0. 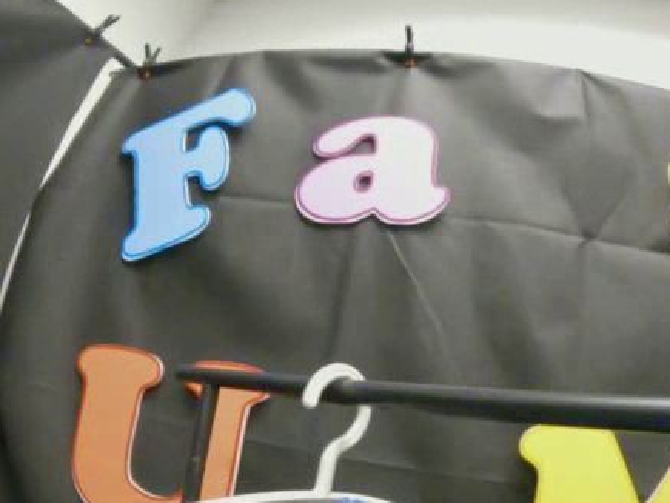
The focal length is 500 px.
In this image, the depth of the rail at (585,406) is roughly 17.7 centimeters.
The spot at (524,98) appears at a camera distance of 77.4 centimeters.
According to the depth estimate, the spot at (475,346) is 58.2 centimeters from the camera.
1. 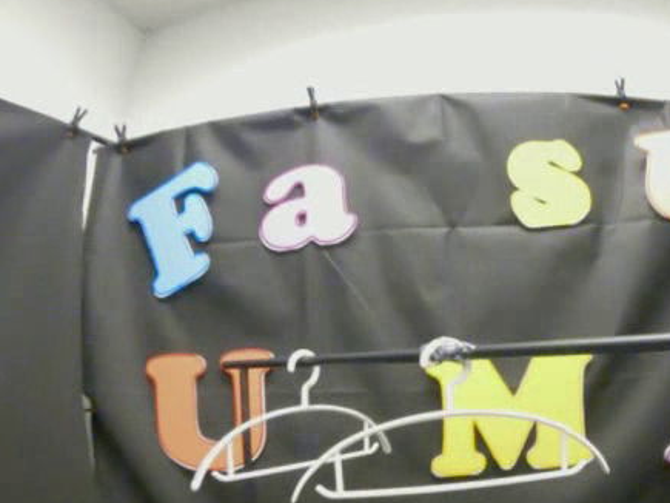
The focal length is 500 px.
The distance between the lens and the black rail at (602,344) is 39.1 centimeters.
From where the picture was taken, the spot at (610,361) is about 83.1 centimeters away.
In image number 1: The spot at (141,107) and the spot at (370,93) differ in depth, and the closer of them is the spot at (370,93).
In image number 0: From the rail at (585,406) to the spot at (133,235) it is 70.5 centimeters.
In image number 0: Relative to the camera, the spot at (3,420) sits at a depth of 59.9 centimeters.
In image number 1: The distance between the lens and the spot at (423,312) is 96.8 centimeters.
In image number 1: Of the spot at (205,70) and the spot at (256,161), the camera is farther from the spot at (205,70).
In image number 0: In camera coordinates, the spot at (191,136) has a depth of 81.7 centimeters.
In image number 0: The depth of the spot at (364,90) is 82.7 centimeters.
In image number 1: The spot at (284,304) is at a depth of 104.7 centimeters.
